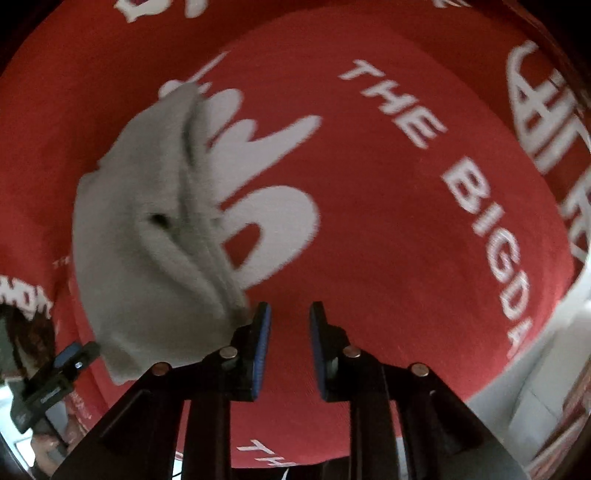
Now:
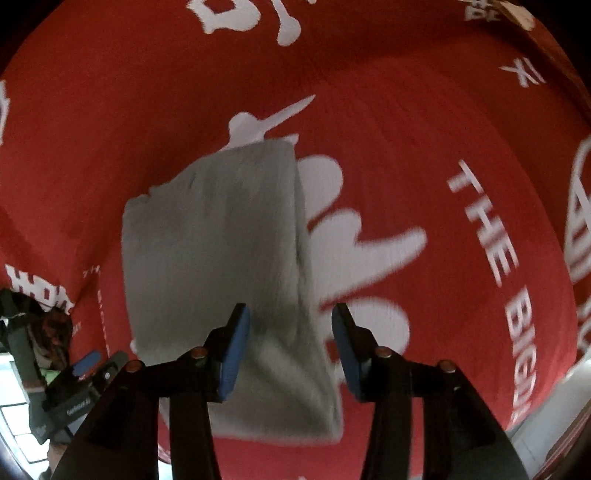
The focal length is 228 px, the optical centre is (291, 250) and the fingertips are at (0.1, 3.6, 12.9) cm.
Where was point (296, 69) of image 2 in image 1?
[209, 34]
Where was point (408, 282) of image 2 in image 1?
[305, 162]
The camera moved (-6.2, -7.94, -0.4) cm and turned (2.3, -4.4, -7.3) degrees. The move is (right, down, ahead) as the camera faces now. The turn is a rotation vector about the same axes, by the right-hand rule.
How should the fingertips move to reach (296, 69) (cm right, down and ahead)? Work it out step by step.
Match in image 1: (209, 34)
Lens distortion: too large to triangulate
Depth ~ 19.9 cm
Right of the camera ~ 0.6 cm
Down from the camera ~ -20.6 cm
Offset = (right, down, depth) - fingertips = (0.6, -20.6, 19.9) - (0.1, 3.6, 12.9) = (0.5, -24.2, 7.0) cm
Between the fingers? no
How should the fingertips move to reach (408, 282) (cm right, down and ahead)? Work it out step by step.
Match in image 1: (305, 162)
Lens distortion: too large to triangulate
Depth ~ 16.0 cm
Right of the camera ~ 9.2 cm
Down from the camera ~ 2.5 cm
Offset = (right, down, depth) - fingertips = (9.2, 2.5, 16.0) - (0.1, 3.6, 12.9) = (9.1, -1.1, 3.1) cm
Between the fingers? no
